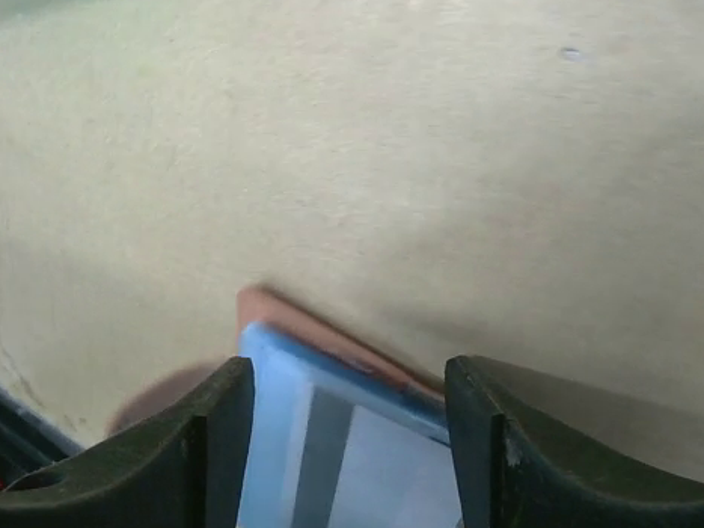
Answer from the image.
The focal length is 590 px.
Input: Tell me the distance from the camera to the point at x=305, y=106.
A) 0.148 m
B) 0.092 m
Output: A
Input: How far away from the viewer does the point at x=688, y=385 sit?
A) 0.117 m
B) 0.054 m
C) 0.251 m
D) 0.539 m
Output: A
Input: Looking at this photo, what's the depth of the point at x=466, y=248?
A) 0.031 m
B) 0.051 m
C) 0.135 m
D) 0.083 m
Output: C
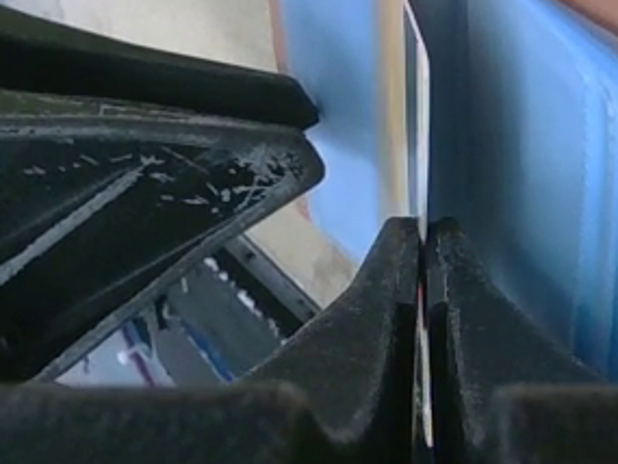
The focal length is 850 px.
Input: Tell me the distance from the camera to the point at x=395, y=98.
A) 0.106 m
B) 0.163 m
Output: B
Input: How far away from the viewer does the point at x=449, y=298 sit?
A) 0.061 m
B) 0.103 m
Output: B
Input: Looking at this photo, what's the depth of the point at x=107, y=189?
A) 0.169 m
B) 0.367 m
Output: A
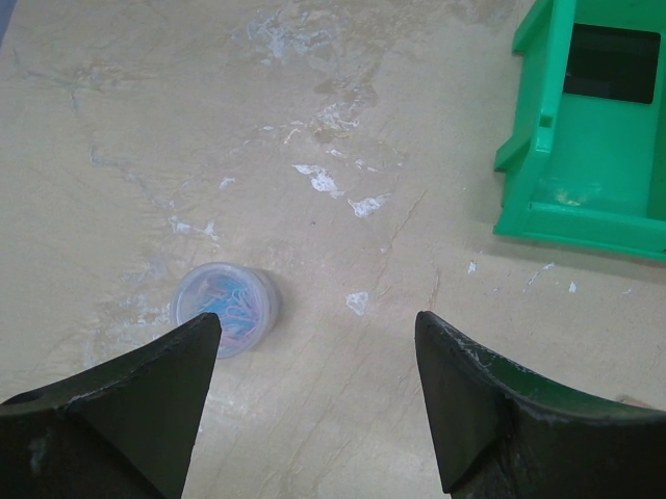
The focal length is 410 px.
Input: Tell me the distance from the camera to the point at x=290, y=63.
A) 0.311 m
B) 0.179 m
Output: A
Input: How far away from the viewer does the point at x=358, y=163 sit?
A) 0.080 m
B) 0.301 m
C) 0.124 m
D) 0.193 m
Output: B
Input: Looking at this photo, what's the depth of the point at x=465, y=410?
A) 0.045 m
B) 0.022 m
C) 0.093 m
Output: C
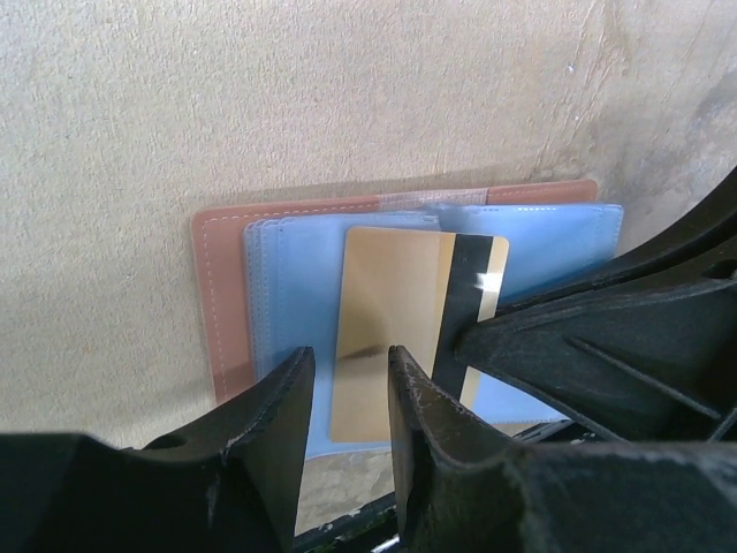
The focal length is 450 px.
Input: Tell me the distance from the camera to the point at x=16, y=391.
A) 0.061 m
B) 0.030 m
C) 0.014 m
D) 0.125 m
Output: D
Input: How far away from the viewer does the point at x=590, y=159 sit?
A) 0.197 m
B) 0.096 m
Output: A
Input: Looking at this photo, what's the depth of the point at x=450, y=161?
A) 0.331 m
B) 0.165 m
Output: B
